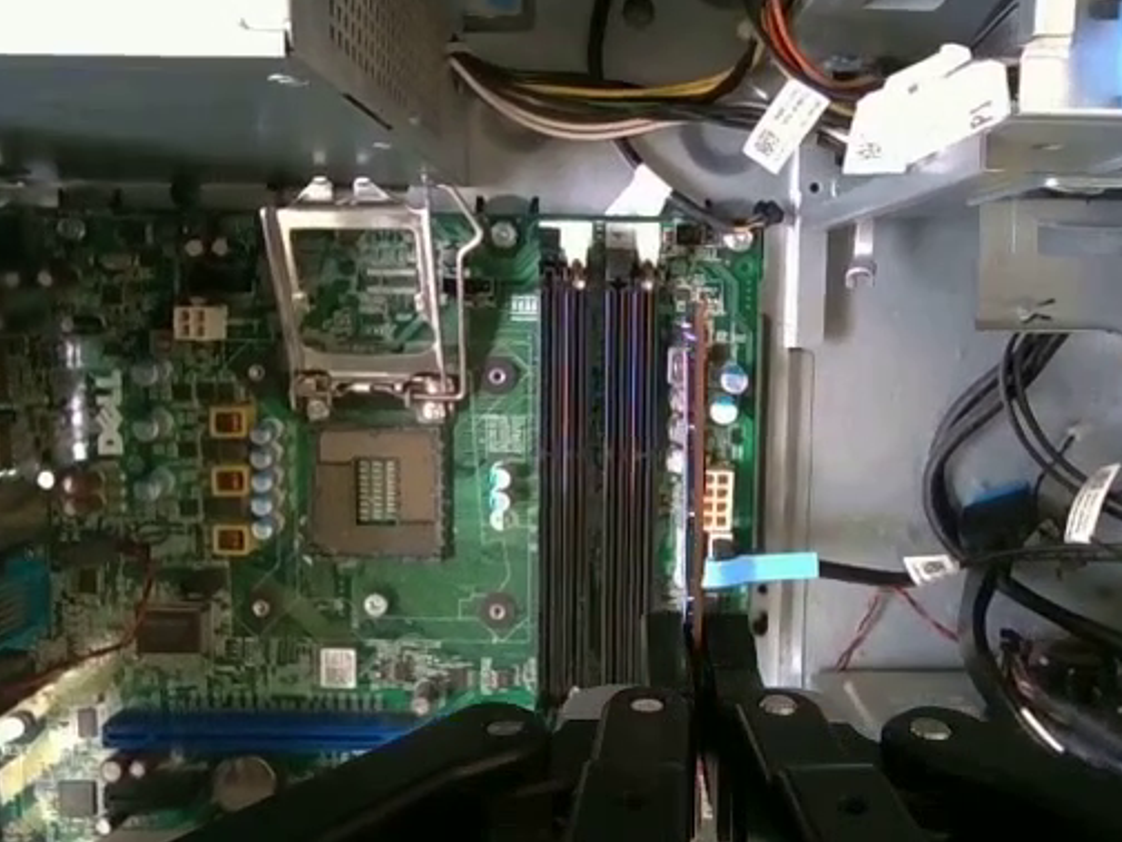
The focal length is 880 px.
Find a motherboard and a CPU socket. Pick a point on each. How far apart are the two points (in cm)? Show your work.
Motherboard: pixel (201, 497), depth ≈ 27.5 cm
CPU socket: pixel (377, 488), depth ≈ 27.5 cm
Offset in the image plane ≈ 5.6 cm
Depth offset = 27.5 - 27.5 = 0.0 cm
Straight-line distance = √(offset in the image plane² + depth offset²) = √(5.6² + 0.0²) = 5.6 cm
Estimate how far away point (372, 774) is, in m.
0.095
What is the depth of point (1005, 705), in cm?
23.2
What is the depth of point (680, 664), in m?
0.139
